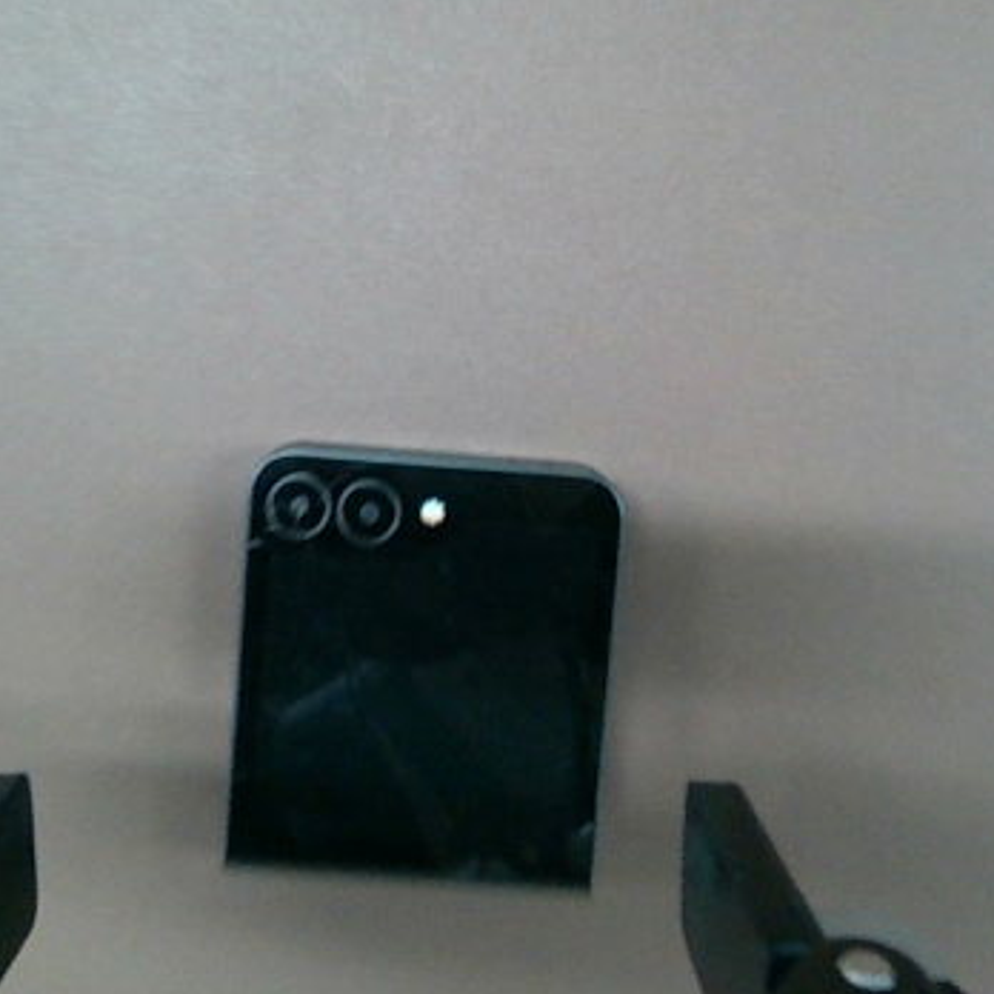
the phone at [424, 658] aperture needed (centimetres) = 7.2
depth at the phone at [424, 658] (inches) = 8.6
